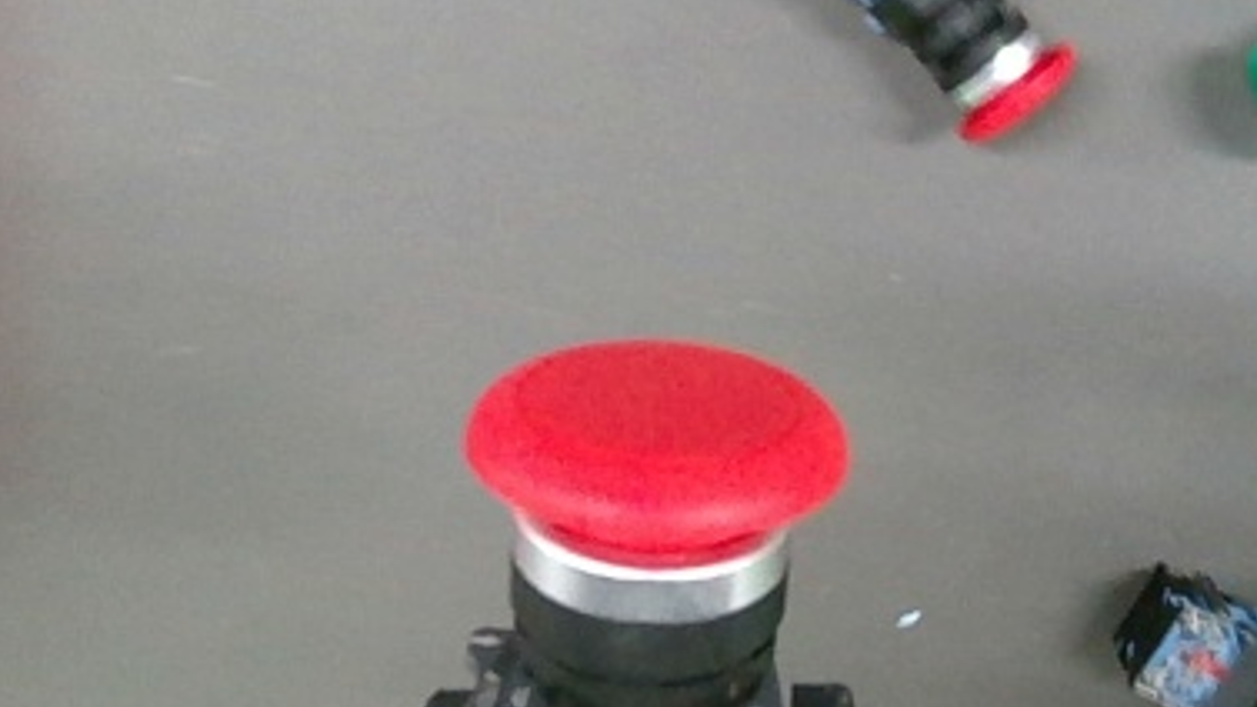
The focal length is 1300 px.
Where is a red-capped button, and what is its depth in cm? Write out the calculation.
Position in the image: (665, 455)
Opposite edges: (468, 453), (845, 453)
Size in pixels = 845 - 468 = 377 px
Actual size: about 3.9 cm
Depth = focal length * actual size / size in pixels = 1300 * 3.9 / 377 = 13.4 cm
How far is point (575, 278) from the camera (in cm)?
39.8
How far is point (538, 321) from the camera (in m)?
0.403
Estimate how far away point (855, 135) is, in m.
0.380
